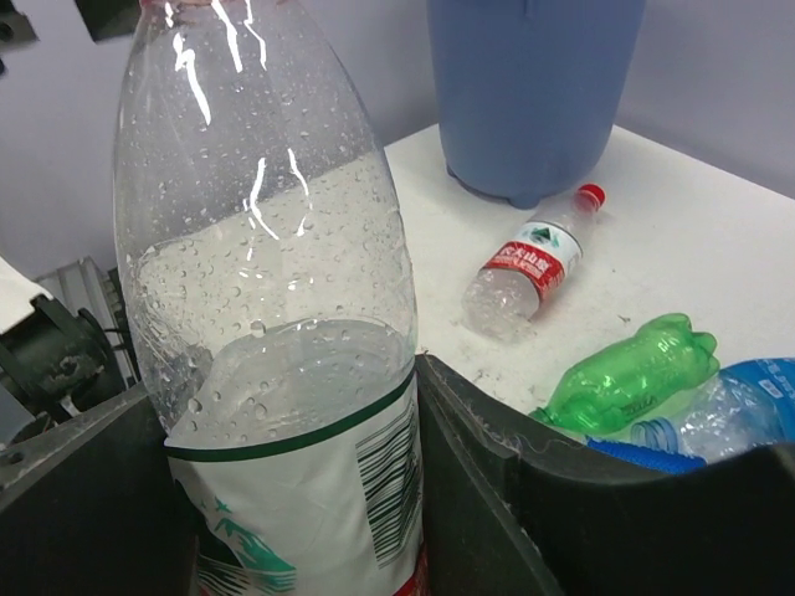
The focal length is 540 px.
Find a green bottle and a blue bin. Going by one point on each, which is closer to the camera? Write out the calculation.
Green bottle: at (660, 363), depth ≈ 42.2 cm
Blue bin: at (532, 56), depth ≈ 51.5 cm
Depths: 42.2 < 51.5
Answer: green bottle
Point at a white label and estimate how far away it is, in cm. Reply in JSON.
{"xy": [304, 502], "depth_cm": 8.9}
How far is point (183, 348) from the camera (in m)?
0.088
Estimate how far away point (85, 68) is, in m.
0.615
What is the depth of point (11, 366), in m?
0.430
